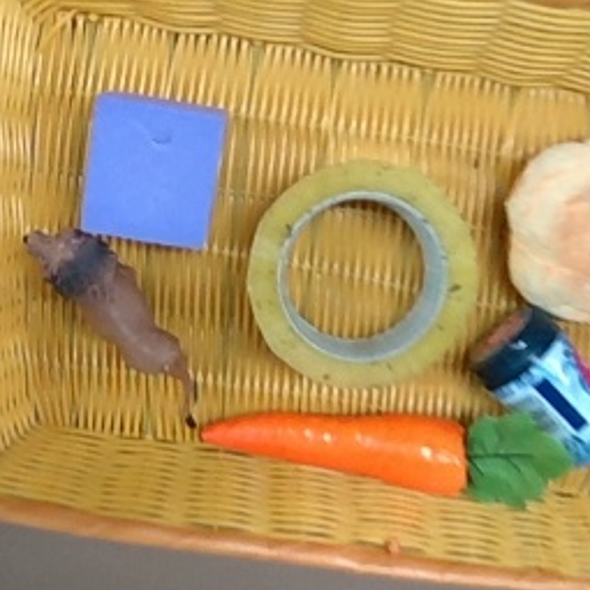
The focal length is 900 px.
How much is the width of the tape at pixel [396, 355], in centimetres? 11.0 centimetres
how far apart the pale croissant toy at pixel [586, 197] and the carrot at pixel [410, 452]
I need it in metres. 0.151 metres
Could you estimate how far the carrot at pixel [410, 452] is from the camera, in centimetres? 46.9 centimetres
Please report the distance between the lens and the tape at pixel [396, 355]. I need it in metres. 0.438 metres
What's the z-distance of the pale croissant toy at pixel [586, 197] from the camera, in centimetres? 41.7 centimetres
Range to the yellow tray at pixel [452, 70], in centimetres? 44.6 centimetres
